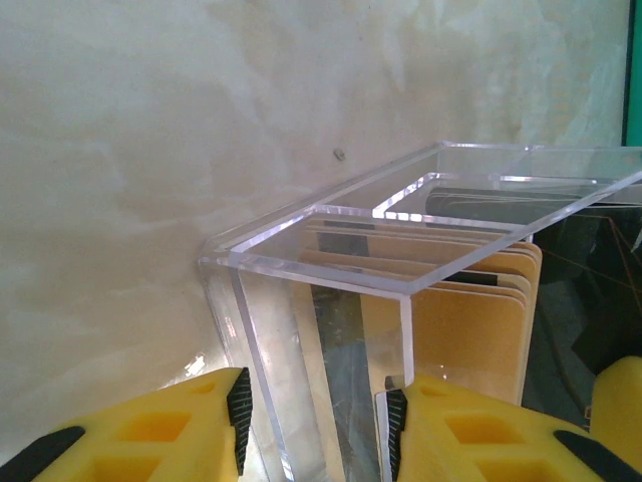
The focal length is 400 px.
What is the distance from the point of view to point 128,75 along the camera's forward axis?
0.238ft

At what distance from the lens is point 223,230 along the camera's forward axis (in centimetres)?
9.4

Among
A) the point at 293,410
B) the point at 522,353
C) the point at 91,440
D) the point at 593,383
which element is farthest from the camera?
the point at 293,410

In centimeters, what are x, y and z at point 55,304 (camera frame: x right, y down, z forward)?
(-5.0, 1.2, 7.5)

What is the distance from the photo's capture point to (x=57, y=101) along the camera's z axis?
6.7cm

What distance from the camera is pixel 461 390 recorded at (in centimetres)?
7.9

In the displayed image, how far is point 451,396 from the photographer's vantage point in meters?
0.076

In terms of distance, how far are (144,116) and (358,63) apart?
5.9 cm

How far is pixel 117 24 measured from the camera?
6.9cm

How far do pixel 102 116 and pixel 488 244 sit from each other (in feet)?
0.254

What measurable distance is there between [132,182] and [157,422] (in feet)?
0.150

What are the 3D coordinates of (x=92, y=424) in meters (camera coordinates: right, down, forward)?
(-0.037, 0.030, 0.064)

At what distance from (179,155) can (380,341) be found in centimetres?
6.3

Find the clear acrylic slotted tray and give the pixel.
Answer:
(330, 215)

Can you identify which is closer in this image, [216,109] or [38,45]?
[38,45]

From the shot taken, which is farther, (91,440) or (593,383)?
(593,383)

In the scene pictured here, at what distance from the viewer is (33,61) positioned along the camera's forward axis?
0.207 feet

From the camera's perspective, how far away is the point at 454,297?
0.084 meters
